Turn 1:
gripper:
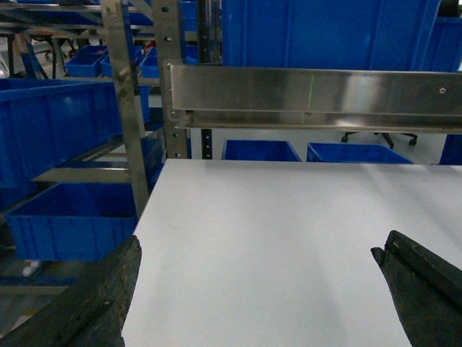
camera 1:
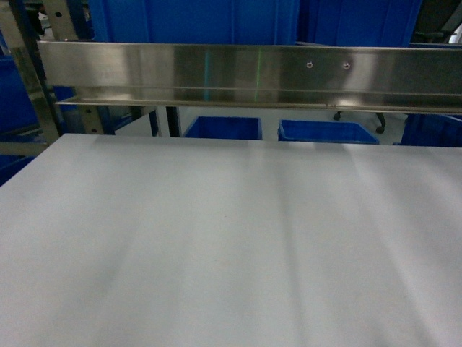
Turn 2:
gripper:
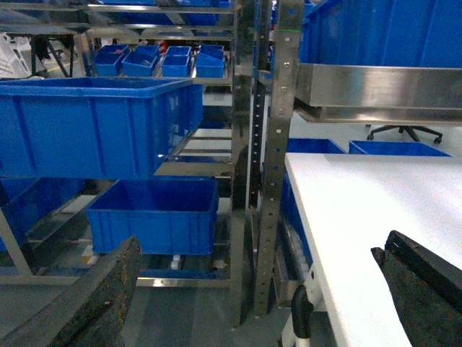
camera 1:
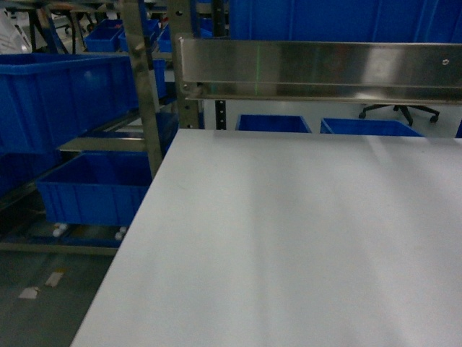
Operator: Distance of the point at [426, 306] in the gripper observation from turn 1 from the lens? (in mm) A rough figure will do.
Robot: about 83 mm
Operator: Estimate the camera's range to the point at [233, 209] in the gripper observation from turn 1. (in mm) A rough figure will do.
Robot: about 457 mm
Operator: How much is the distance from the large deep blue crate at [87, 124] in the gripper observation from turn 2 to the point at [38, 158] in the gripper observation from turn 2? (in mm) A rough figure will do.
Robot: about 129 mm
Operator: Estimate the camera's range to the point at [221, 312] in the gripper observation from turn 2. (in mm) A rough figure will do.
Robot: about 1107 mm
